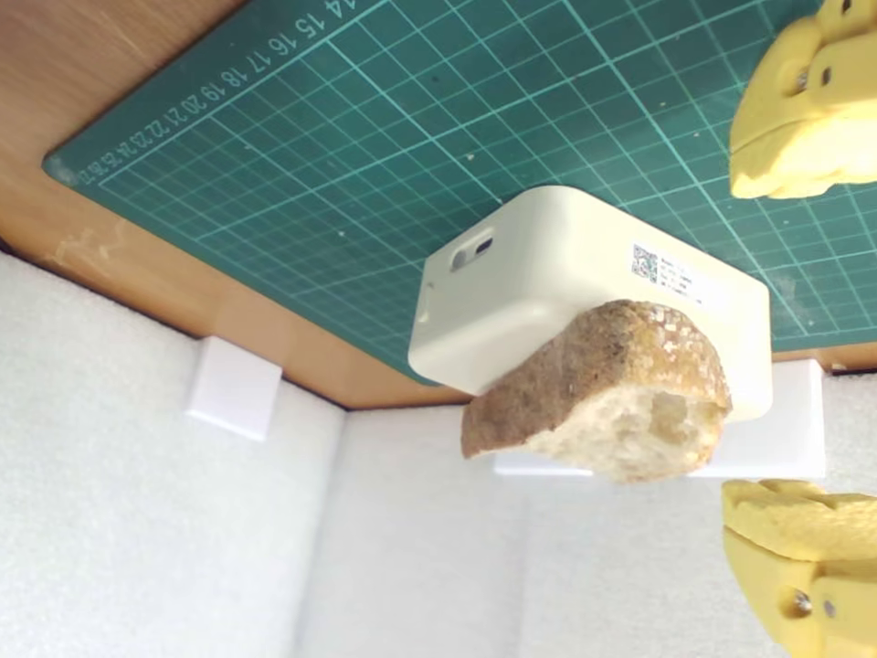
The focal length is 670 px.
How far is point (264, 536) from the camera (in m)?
0.580
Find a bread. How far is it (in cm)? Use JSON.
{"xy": [616, 430], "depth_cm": 29.8}
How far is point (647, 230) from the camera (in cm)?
29.5
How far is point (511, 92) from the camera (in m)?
0.243
